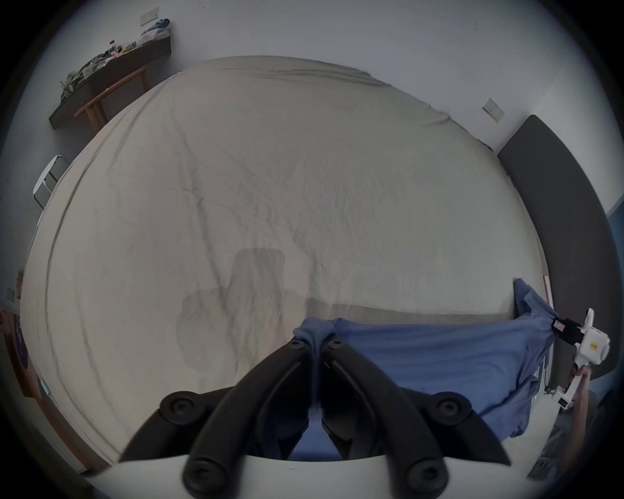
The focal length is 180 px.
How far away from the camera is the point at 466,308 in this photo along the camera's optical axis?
0.237 metres

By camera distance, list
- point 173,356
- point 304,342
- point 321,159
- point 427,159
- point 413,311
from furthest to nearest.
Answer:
point 427,159 > point 321,159 > point 413,311 > point 173,356 > point 304,342

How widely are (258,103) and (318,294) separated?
1.506 ft

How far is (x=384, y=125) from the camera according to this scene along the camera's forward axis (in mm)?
418

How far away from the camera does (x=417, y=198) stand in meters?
0.309

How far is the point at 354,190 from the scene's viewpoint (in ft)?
0.908

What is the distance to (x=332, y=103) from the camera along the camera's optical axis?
1.364 feet

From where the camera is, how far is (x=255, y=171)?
0.253m

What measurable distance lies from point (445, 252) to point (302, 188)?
266 mm

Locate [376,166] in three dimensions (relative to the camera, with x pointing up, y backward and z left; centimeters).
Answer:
(16.1, -31.9, -12.4)

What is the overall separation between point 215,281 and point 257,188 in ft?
0.446

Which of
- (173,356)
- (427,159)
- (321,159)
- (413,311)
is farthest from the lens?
(427,159)

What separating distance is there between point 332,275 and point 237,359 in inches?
5.50

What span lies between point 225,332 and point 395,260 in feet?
0.755

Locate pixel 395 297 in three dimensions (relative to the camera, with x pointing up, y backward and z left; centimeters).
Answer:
(-6.1, -21.9, -10.7)

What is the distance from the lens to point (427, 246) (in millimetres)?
267

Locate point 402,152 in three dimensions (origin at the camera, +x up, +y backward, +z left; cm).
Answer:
(23.7, -37.2, -21.9)

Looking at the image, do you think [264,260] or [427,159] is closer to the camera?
[264,260]

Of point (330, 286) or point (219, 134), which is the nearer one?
point (330, 286)

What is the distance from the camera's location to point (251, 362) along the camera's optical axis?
0.158m

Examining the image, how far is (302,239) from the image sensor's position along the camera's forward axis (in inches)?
8.80

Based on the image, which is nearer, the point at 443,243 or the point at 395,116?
the point at 443,243

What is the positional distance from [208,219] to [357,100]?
1.969ft
